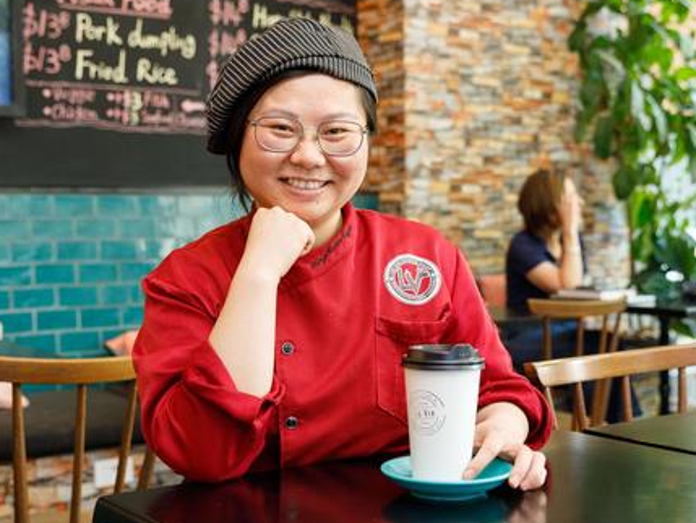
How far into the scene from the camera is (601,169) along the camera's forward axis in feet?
21.7

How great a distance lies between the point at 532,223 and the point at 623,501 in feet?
13.7

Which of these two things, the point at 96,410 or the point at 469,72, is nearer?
the point at 96,410

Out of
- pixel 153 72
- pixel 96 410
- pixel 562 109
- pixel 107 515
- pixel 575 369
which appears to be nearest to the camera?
pixel 107 515

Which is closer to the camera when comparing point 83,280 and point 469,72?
point 83,280

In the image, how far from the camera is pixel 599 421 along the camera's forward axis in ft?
9.71

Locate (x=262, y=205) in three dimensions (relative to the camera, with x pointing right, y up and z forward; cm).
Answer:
(-12, 8, 154)

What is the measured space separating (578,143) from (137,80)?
8.36 feet

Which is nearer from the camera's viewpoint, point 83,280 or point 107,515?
point 107,515

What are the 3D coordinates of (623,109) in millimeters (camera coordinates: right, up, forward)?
(1511, 831, 6098)

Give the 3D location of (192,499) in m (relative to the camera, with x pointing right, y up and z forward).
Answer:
(-0.18, -0.27, 1.29)

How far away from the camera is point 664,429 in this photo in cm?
175

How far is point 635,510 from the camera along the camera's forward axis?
1194 millimetres

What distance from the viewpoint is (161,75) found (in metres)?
5.31

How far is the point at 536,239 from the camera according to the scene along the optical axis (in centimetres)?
533

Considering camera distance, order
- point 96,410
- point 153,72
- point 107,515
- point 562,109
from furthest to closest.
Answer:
1. point 562,109
2. point 153,72
3. point 96,410
4. point 107,515

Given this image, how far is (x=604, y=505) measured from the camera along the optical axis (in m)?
1.22

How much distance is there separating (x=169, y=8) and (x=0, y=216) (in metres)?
1.30

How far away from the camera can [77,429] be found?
2449 millimetres

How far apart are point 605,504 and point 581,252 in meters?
4.38

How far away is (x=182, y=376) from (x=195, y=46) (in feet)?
13.8

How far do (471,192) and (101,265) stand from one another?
203 cm

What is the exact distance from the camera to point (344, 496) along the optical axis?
4.19 feet
